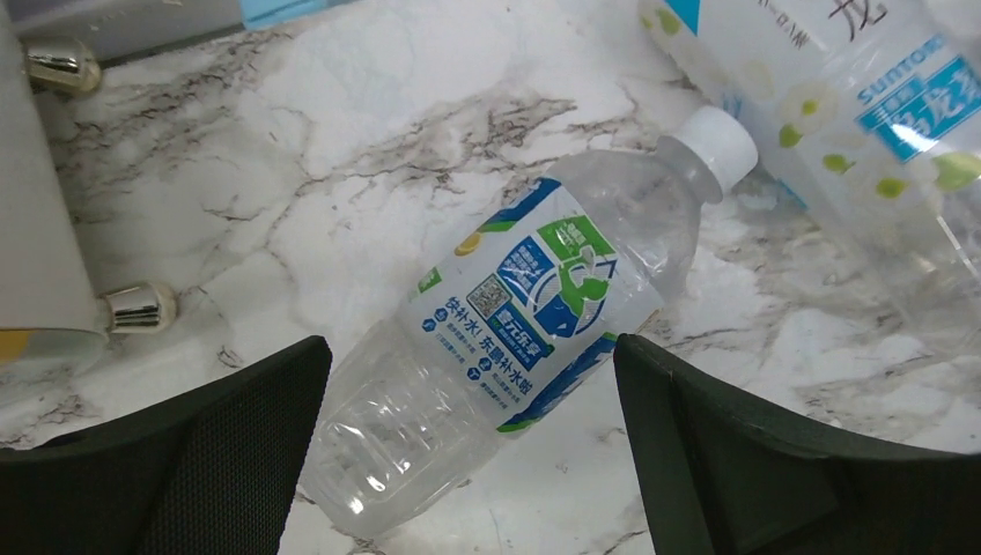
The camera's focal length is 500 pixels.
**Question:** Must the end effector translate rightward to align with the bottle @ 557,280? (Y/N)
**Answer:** Y

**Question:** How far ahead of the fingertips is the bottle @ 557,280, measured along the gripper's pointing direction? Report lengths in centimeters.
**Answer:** 2.1 cm forward.

